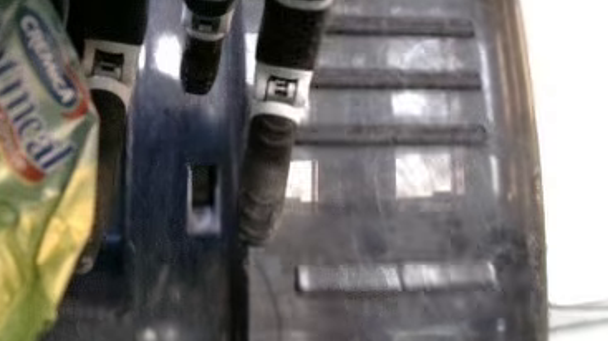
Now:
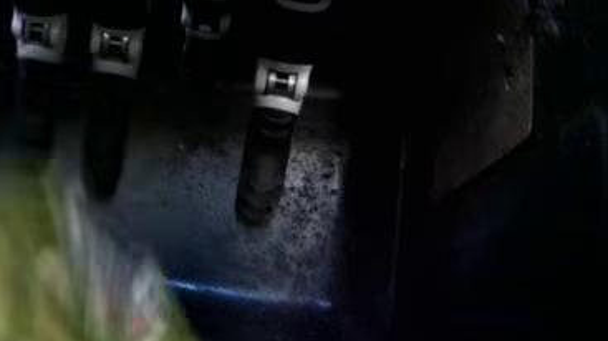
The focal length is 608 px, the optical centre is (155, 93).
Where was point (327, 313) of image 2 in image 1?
[119, 248]
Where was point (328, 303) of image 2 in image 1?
[120, 241]
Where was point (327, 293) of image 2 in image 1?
[118, 235]
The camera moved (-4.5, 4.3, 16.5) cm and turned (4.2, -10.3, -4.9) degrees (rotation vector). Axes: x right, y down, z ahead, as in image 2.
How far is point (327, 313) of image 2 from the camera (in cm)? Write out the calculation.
In image 1: (119, 248)
Lens distortion: too large to triangulate
Estimated depth: about 29.0 cm
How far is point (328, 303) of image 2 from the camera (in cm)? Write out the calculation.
In image 1: (120, 241)
Lens distortion: too large to triangulate
Estimated depth: about 29.3 cm
